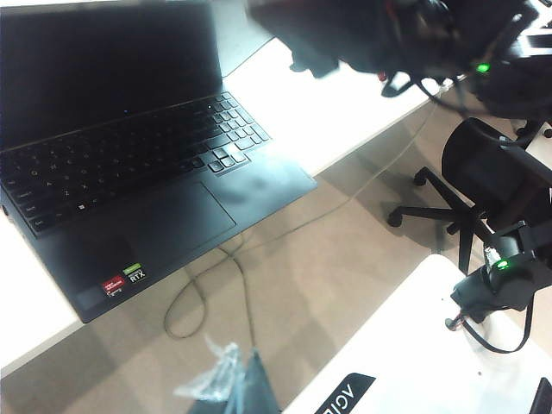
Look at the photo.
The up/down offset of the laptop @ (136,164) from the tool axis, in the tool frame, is 105 mm down.
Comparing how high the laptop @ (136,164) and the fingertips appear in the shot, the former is higher.
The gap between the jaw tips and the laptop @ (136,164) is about 428 mm.
